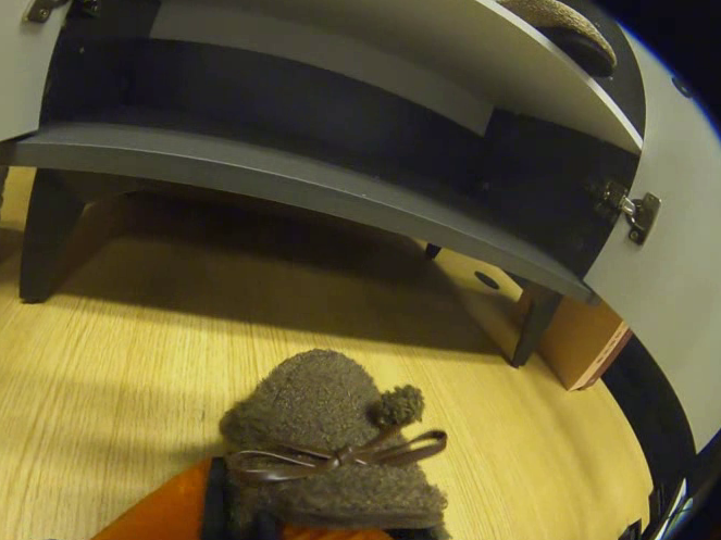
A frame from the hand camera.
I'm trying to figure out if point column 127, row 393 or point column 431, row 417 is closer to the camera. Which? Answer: Point column 127, row 393
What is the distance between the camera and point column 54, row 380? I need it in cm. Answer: 10.9cm
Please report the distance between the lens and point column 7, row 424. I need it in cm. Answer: 7.6cm
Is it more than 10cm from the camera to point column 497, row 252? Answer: Yes
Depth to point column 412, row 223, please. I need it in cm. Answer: 17.9cm
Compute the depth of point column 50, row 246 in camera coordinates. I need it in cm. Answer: 13.7cm
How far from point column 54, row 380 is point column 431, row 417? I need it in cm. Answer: 22.3cm
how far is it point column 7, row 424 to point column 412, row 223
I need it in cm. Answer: 22.7cm
